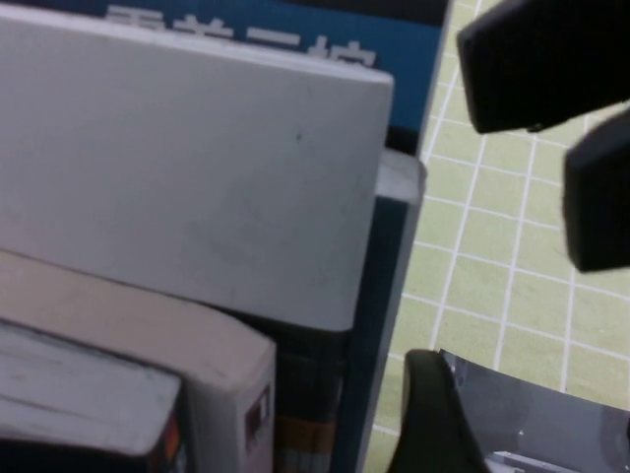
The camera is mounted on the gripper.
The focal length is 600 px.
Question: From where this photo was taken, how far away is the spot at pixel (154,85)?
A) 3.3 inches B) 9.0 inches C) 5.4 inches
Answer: A)

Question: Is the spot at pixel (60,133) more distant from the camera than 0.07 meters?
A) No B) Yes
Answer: B)

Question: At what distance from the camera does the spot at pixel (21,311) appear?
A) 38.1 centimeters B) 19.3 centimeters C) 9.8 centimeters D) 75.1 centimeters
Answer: C)

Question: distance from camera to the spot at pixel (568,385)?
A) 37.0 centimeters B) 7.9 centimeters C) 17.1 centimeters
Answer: A)

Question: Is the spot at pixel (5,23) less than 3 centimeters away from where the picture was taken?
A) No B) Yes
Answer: A)

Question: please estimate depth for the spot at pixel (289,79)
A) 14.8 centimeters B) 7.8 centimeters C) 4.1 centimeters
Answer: B)

